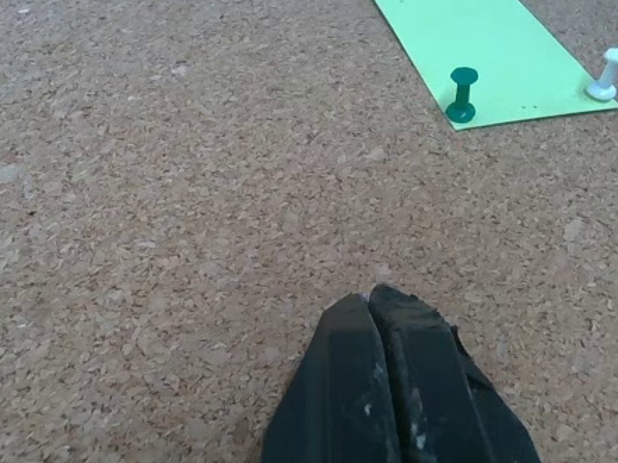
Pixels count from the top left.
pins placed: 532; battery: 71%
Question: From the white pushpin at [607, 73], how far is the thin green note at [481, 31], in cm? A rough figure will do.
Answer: 4 centimetres

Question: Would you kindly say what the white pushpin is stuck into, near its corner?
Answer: The green note

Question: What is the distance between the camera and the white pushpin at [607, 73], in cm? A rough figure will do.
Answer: 15 centimetres

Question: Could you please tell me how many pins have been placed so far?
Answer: So far, 532 pins have been placed.

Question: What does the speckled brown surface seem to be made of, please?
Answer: Cork

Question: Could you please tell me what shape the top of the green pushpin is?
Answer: Round, like a disc

